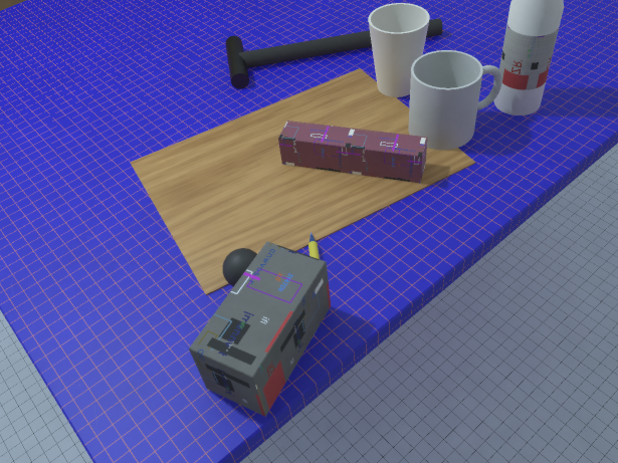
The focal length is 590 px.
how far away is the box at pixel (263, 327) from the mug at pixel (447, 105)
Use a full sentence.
From the mug at pixel (447, 105) to the box at pixel (263, 327) it is 36.2 cm.
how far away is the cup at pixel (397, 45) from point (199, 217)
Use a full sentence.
From point (199, 217) to the cup at pixel (397, 45) it is 33.5 cm.
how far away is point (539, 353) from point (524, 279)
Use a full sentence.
From point (524, 279) to point (539, 353) it is 20.2 cm.
